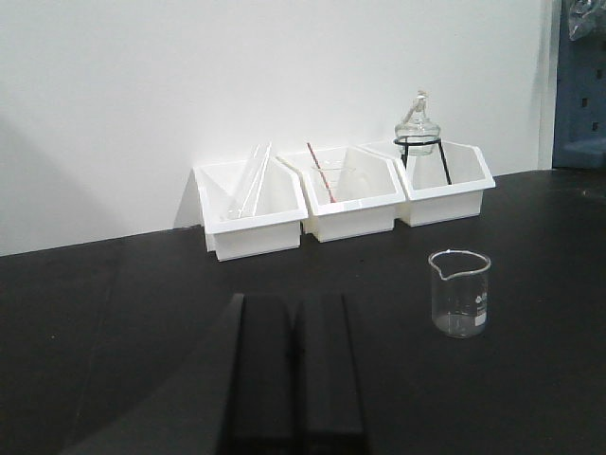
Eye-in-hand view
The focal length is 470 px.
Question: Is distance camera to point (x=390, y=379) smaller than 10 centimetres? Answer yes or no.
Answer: Yes

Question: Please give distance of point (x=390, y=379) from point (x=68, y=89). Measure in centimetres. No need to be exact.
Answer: 82 centimetres

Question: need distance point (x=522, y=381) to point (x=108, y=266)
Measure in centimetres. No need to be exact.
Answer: 58 centimetres

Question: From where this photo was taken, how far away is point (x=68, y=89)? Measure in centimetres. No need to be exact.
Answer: 78 centimetres

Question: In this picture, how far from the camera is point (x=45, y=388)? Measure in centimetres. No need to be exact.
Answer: 44 centimetres

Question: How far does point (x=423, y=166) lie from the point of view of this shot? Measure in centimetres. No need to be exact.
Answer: 90 centimetres

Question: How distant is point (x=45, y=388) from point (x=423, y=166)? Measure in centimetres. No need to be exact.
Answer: 71 centimetres

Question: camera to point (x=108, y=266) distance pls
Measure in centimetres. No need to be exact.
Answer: 72 centimetres

